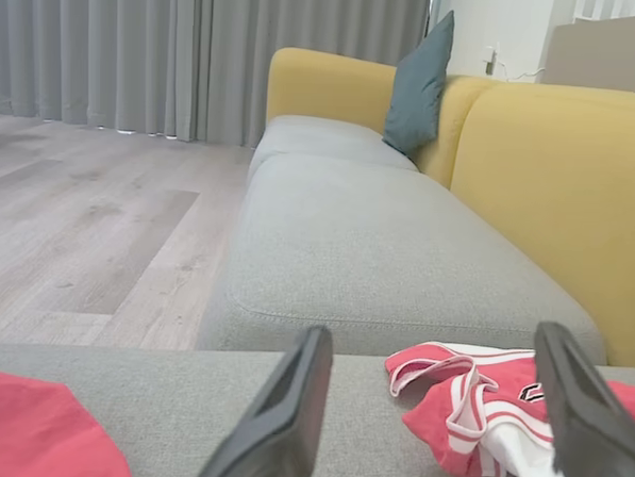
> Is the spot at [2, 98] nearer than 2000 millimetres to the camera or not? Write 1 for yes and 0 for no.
0
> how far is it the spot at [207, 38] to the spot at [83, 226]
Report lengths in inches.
roughly 83.1 inches
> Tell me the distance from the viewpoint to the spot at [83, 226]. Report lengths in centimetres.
roughly 187.9 centimetres
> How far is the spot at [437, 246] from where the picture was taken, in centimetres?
roughly 85.1 centimetres
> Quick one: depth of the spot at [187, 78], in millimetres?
roughly 3622 millimetres
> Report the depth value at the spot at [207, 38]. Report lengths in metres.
roughly 3.608 metres
